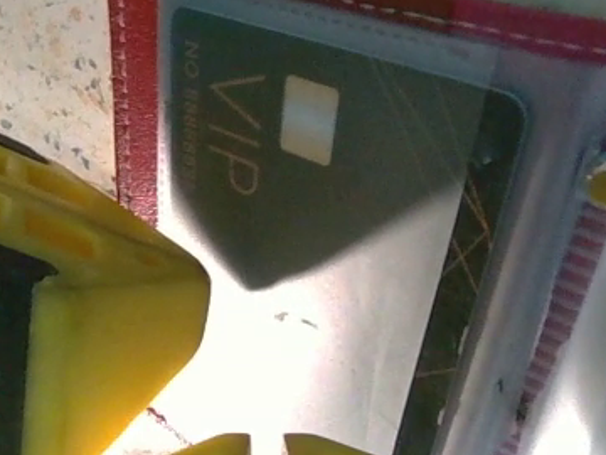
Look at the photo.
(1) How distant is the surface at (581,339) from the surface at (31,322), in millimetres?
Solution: They're about 63 mm apart.
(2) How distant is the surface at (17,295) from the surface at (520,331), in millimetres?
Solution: They're about 59 mm apart.
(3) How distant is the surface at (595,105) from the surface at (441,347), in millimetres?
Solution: They're about 37 mm apart.
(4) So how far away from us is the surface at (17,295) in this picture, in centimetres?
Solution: Roughly 7 cm from the viewpoint.
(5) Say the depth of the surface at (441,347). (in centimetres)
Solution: The camera is 9 cm from the surface at (441,347).
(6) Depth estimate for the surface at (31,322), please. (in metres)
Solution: Approximately 0.07 m.
